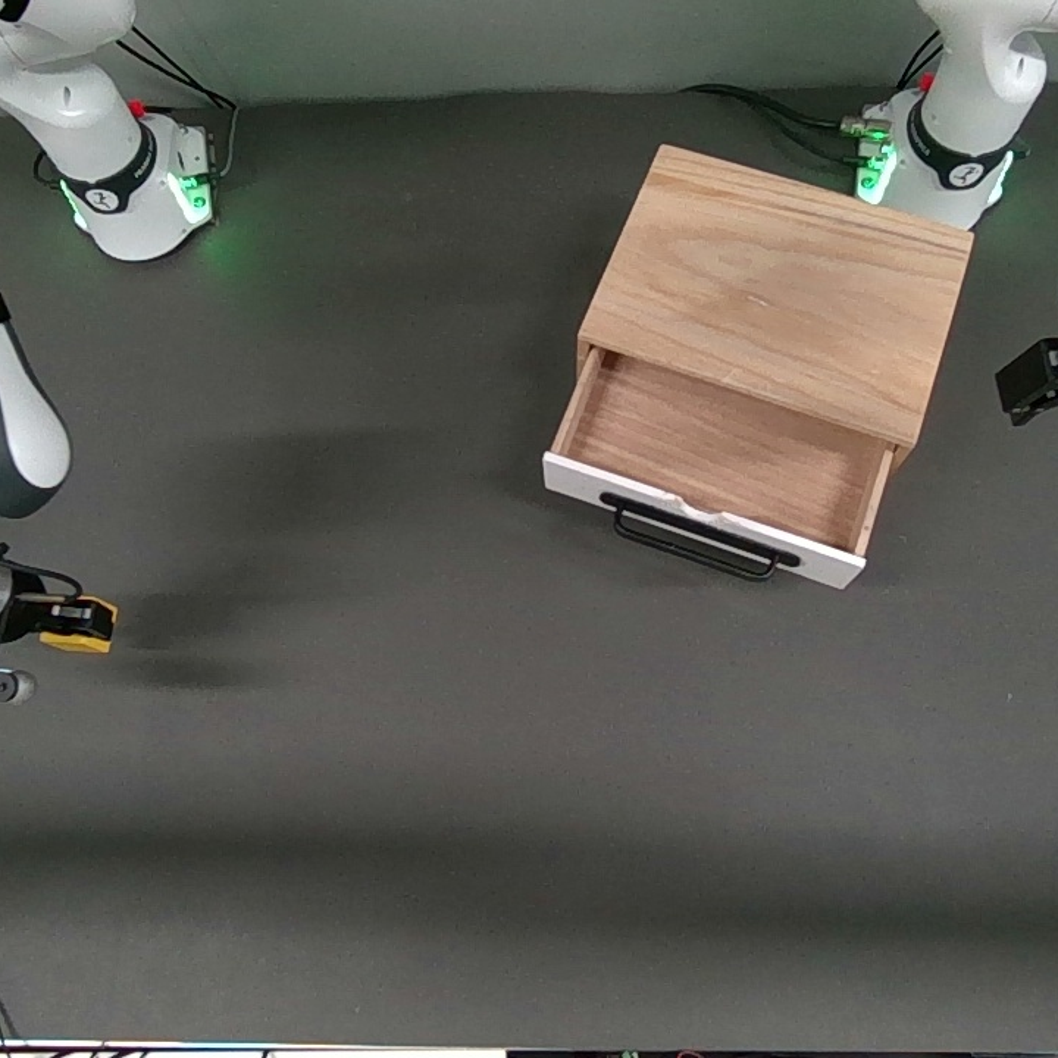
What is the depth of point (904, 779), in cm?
99.8
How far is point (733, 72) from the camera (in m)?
1.316
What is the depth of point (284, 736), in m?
1.041
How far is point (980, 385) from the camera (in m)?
1.152
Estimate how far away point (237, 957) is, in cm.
96.6
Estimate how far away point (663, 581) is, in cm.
108.7
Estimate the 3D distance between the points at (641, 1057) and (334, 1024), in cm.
30.0
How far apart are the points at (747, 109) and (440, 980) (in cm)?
115.3
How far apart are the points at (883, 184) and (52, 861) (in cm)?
124.6
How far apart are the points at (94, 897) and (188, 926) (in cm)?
10.4
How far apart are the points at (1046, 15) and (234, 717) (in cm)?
108.8
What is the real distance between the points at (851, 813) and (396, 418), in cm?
67.8
